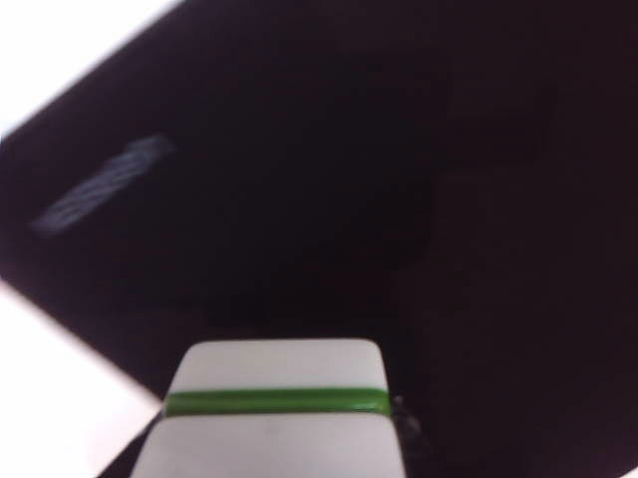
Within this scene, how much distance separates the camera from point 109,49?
0.349 feet

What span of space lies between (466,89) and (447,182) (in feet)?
0.09

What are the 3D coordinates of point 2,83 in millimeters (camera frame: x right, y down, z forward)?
(-76, -37, 106)

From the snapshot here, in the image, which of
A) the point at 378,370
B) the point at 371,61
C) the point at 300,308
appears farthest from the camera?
the point at 300,308

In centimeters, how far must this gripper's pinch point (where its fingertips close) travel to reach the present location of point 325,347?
1.8

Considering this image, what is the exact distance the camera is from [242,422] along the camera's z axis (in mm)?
82

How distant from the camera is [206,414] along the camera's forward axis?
8.6 centimetres

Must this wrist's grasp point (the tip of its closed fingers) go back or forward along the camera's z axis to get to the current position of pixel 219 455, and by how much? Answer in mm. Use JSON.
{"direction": "back", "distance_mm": 19}

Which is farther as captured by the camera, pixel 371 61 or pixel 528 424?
pixel 528 424

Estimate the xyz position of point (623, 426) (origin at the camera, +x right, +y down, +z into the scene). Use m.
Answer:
(0.136, 0.086, 0.208)

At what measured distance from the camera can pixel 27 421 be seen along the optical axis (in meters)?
0.15

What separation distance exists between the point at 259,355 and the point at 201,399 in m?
0.02

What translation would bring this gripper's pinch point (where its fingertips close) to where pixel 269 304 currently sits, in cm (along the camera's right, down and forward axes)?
(-0.9, -1.8, 4.8)

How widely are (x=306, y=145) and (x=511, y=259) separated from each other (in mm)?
81

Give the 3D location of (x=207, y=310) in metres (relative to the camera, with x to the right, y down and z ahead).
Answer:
(-0.037, 0.022, 0.139)

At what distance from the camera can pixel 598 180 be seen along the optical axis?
0.15 meters

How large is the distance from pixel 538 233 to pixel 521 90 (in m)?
0.05

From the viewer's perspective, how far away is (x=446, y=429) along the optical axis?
18.5cm

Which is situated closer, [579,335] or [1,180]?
[1,180]

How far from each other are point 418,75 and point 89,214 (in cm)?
9.4

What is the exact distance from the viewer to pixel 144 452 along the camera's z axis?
7.9 centimetres

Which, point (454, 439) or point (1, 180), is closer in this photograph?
point (1, 180)

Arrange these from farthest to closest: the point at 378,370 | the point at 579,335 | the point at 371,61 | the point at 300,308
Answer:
1. the point at 579,335
2. the point at 300,308
3. the point at 371,61
4. the point at 378,370

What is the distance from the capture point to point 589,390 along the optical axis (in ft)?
0.63

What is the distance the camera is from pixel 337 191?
130 millimetres

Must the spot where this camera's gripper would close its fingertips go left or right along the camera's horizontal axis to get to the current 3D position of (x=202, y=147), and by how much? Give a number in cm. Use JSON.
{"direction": "left", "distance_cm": 2.3}
